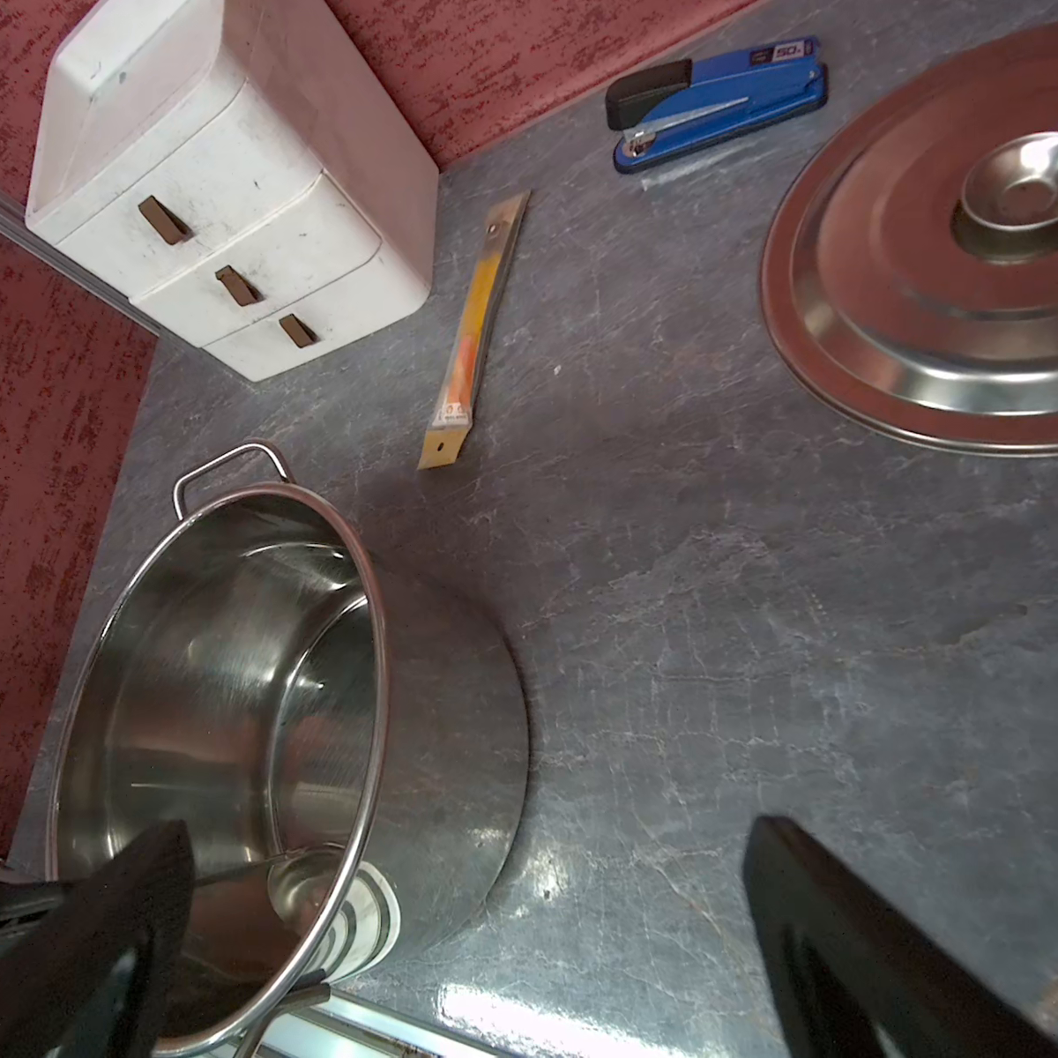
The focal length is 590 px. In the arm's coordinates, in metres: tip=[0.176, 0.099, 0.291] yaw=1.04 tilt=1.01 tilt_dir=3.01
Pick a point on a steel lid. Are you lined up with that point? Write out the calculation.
Steel lid: pixel (1043, 248)
Spot straight below the gripper: (747, 828)
Offset right in the picture ≈ 0.194 m
Offset up in the picture ≈ 0.259 m
Picture right, in the arm's axes = (cos(yaw), sin(yaw)) = (cos(1.04), sin(1.04)) = (0.506, 0.862)
Picture up, in the arm's axes = (-sin(yaw), cos(yaw)) = (-0.862, 0.506)
Move = offset right × picture right + offset up × picture up = 0.194 × (0.506, 0.862) + 0.259 × (-0.862, 0.506) = (-0.125, 0.298) m
Target = tip + move = (0.176, 0.099) + (-0.125, 0.298) = (0.051, 0.397) m
Distance to move = √((-0.125)² + 0.298²) = 0.323 m
Lined up (within 0.02 m)? 0.323 ≥ 0.02, so no
